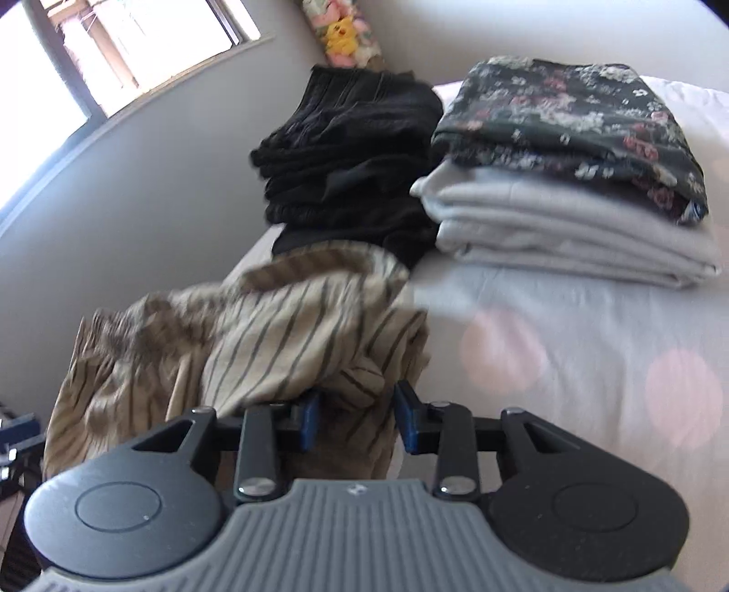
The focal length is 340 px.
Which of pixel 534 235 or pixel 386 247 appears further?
pixel 386 247

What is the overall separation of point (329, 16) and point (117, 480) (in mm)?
1869

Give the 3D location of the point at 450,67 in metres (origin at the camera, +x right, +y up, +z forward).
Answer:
(0.463, 1.220, 1.388)

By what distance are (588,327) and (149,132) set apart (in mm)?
1340

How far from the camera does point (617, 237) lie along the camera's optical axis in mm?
187

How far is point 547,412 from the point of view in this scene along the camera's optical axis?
0.612 feet

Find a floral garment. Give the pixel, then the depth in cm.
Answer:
(570, 118), 20.5 cm

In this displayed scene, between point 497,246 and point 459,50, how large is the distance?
1.637 metres

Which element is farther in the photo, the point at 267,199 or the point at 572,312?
the point at 267,199

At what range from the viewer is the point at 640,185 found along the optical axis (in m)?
0.155

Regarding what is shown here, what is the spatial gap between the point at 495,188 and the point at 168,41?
1615 mm

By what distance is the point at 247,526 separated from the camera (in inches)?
1.73

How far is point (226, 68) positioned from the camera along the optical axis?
1101mm

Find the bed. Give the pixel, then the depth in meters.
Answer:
(570,328), 0.215 meters

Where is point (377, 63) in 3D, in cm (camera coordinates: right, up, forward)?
(9.5, 127.5, 146.3)

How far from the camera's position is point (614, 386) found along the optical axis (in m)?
0.173

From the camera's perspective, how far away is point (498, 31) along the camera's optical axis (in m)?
1.104

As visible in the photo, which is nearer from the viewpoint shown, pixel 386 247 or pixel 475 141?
pixel 475 141

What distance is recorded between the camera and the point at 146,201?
3.259 feet
